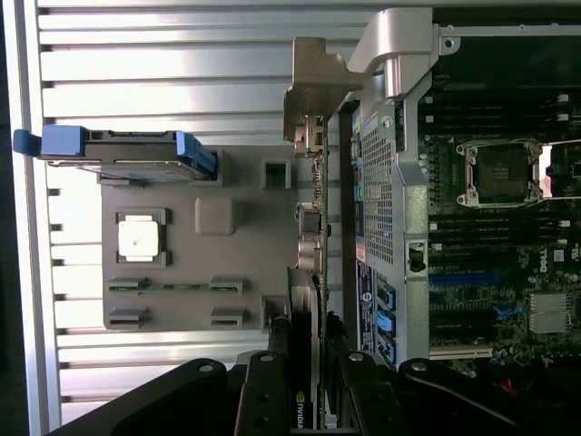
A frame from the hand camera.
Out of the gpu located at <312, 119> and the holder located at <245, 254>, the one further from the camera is the holder.
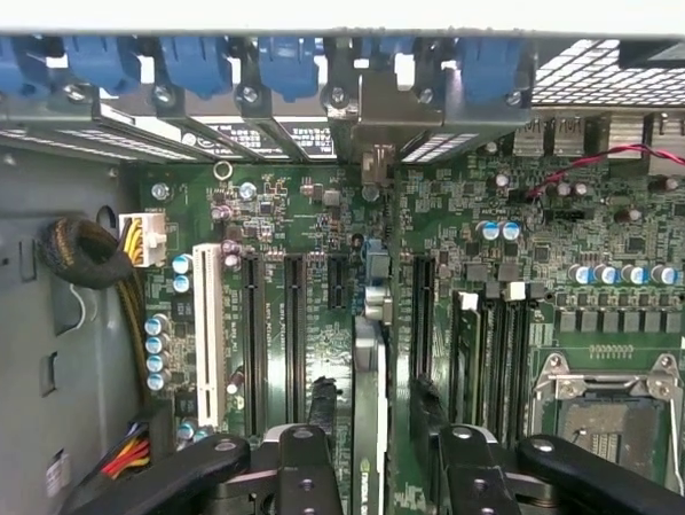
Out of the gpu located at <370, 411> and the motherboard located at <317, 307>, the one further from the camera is the motherboard.
